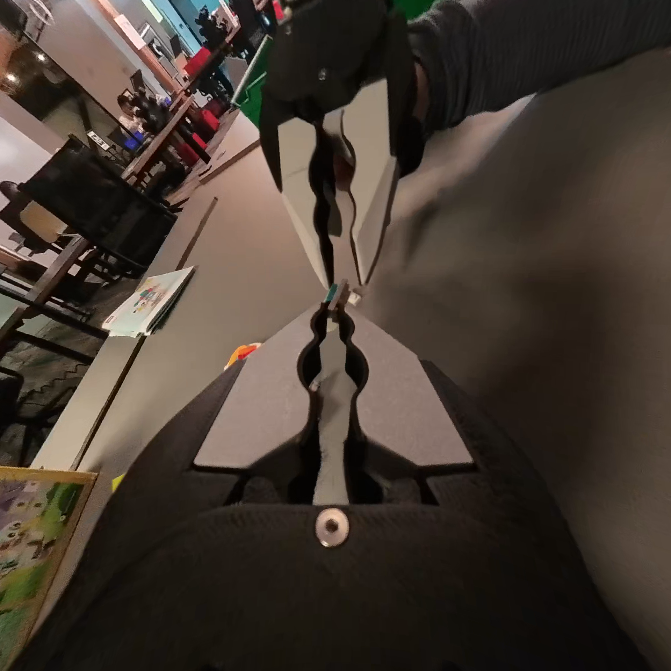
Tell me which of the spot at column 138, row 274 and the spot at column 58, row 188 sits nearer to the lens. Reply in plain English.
Looks like the spot at column 58, row 188.
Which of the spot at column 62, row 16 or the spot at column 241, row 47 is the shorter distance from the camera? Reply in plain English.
The spot at column 241, row 47 sits closer.
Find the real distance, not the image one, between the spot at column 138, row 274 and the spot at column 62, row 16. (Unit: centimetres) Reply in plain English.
About 629 centimeters apart.
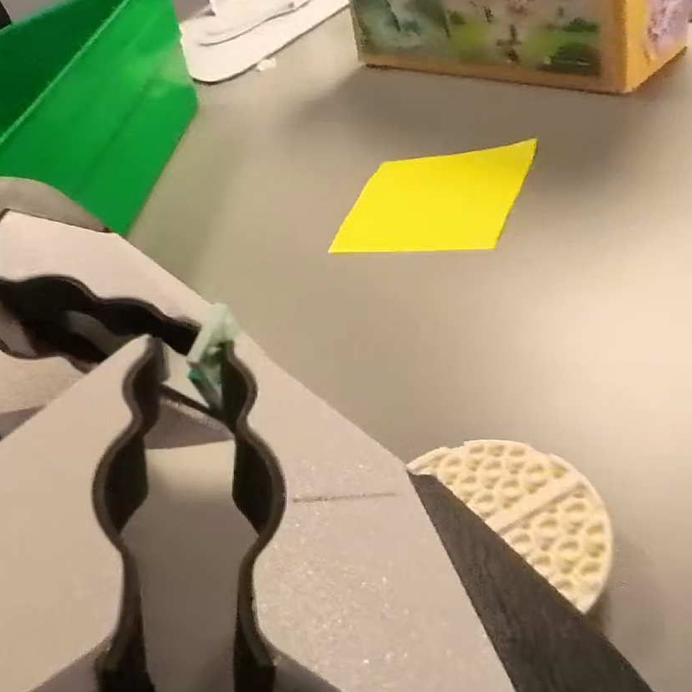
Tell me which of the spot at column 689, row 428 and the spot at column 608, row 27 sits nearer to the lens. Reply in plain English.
Looks like the spot at column 689, row 428.
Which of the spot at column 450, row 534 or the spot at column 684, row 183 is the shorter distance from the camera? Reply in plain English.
The spot at column 450, row 534 sits closer.
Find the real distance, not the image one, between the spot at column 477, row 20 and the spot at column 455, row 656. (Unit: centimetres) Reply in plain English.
About 39 centimeters apart.
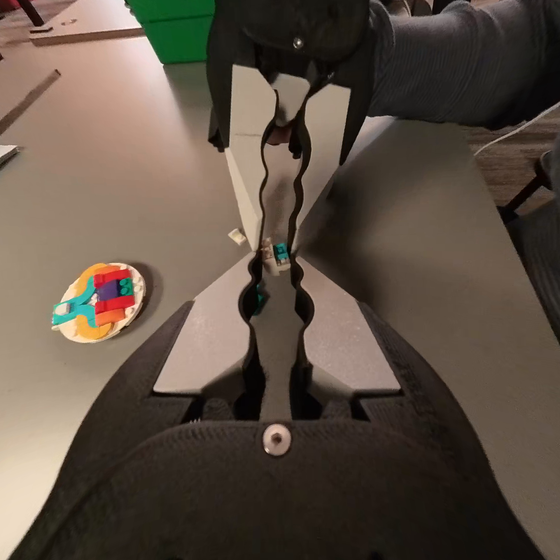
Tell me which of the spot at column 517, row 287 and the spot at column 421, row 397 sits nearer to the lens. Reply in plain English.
Looks like the spot at column 421, row 397.
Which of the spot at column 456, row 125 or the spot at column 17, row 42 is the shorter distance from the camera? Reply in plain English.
The spot at column 456, row 125 sits closer.
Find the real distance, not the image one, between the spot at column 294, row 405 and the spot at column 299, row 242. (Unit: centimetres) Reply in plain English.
About 12 centimeters apart.
